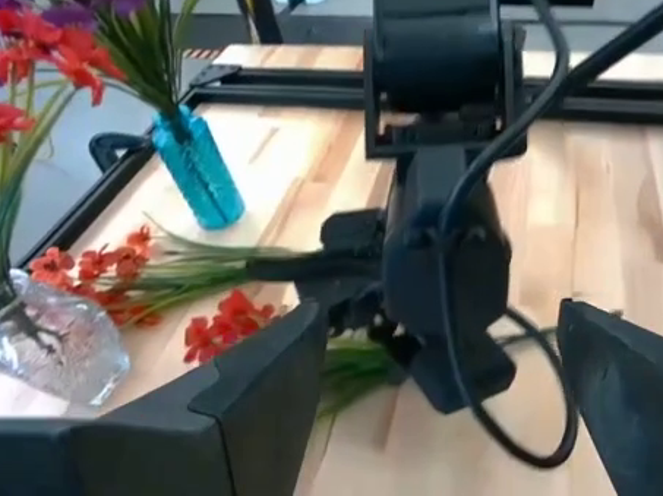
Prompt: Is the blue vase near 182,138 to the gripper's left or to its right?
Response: left

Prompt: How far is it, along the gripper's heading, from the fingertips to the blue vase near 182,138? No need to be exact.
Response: 14in

